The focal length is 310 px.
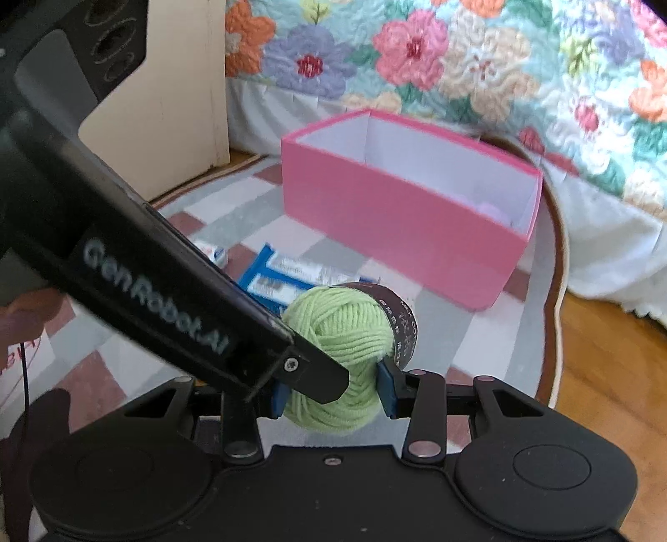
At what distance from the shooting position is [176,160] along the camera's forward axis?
423mm

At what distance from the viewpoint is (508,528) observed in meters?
0.031

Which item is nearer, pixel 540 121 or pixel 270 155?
pixel 540 121

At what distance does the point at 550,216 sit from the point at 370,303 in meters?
0.367

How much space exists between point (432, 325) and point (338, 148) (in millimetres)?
288

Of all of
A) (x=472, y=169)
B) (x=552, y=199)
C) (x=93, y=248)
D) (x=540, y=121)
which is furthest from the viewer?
(x=472, y=169)

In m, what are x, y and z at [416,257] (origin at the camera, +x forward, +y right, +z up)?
(0.312, 0.088, 0.032)

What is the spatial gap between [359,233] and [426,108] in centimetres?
28.0

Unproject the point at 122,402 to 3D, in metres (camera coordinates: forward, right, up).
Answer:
(0.207, -0.177, -0.096)

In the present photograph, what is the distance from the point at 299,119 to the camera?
0.493 m

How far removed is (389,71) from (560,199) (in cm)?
34.7

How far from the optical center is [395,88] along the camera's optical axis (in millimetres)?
441

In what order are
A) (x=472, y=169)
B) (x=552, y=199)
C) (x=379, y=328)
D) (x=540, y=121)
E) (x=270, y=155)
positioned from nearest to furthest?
(x=379, y=328)
(x=540, y=121)
(x=552, y=199)
(x=472, y=169)
(x=270, y=155)

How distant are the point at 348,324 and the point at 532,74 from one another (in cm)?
40.0

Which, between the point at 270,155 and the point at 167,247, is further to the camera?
the point at 270,155

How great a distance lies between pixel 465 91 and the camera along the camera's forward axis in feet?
1.157

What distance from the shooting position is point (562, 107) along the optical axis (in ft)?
0.856

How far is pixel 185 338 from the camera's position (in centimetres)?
6.0

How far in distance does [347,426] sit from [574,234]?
1.321 ft

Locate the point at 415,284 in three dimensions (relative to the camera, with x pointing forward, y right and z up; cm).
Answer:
(33.0, 9.1, 0.4)

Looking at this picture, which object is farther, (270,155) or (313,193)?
(270,155)

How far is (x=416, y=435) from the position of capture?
0.203 ft

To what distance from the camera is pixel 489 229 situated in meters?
0.237
